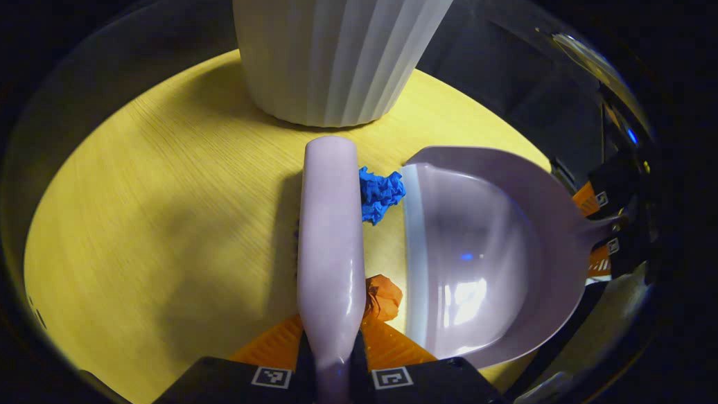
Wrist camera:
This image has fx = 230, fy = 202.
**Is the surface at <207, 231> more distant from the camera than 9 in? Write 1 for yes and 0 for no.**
0

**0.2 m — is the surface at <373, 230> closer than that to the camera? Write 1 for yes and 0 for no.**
1

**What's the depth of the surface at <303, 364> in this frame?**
70 mm

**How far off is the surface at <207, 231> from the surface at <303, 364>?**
110 mm

